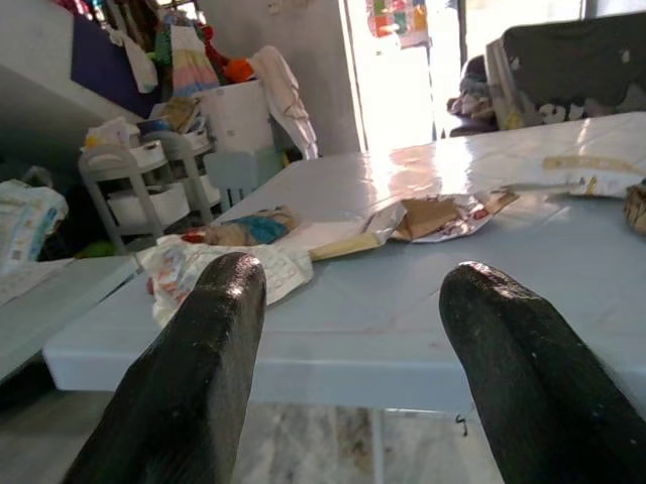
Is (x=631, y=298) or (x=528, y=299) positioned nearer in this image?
(x=528, y=299)

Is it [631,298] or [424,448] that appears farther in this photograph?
[424,448]

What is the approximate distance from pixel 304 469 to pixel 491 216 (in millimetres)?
875

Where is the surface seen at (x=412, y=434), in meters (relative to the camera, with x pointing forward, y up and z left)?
(1.050, -0.495, -0.225)

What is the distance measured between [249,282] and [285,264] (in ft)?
0.938

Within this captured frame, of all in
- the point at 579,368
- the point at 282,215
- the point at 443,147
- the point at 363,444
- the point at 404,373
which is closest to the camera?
the point at 579,368

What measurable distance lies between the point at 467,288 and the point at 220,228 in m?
0.418

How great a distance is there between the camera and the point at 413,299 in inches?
12.77

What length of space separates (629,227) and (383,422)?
0.575 metres

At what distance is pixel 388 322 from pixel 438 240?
5.45 inches

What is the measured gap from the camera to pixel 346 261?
408 millimetres

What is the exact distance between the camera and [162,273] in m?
0.359

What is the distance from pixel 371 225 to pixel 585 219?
8.23 inches

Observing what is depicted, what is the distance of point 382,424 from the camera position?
778 mm

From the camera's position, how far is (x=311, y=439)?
1090 millimetres

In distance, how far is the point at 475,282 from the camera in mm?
93

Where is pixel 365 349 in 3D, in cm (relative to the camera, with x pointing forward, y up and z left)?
(27.6, -7.3, -2.8)

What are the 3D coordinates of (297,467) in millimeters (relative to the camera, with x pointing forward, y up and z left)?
(1018, -562, 69)

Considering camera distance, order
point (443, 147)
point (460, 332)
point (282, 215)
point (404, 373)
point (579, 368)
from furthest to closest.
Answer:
point (443, 147), point (282, 215), point (404, 373), point (460, 332), point (579, 368)

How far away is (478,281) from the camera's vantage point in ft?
0.302

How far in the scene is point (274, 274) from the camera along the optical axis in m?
0.368

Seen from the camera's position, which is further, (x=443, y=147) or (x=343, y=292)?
(x=443, y=147)

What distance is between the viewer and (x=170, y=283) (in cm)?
35.7
